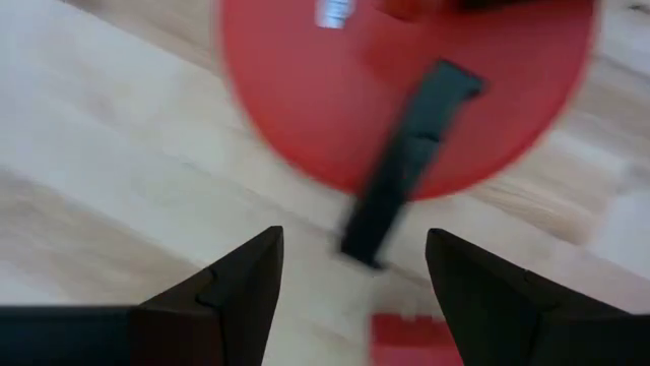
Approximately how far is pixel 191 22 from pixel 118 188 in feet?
0.280

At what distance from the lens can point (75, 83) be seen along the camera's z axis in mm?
155

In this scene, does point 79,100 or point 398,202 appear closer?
point 398,202

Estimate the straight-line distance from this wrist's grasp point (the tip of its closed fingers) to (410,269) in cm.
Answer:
5.6

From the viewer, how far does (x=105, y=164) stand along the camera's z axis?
0.157m

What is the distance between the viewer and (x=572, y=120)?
142mm

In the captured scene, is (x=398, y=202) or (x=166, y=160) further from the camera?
(x=166, y=160)

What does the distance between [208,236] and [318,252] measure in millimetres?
53

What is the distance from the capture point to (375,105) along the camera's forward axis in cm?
12.1

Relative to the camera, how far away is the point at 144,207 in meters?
0.158

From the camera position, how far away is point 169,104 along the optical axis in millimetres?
153

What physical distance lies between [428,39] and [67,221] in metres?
0.184

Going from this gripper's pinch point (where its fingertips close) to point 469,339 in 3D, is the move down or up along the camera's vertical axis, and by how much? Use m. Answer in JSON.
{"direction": "down", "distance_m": 0.020}

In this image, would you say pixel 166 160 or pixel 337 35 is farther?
pixel 166 160

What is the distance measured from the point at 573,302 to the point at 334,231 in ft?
0.331

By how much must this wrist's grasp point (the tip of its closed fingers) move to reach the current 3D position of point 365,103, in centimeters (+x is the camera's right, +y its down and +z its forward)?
(0.4, -4.9, 1.2)

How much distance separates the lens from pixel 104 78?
0.505 ft

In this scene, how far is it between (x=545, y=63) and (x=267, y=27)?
0.103 metres

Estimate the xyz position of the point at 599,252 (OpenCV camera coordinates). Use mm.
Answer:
(123, 30, 146)

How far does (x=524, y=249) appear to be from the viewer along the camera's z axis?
0.486 ft

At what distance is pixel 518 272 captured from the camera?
0.073 meters

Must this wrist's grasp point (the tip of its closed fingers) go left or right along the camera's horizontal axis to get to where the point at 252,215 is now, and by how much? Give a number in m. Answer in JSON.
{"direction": "left", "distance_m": 0.045}

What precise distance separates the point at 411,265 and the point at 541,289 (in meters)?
0.088

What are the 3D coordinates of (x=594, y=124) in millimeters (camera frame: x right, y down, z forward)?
(117, -26, 142)

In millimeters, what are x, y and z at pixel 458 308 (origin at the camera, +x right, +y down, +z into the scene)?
(35, 32, 86)
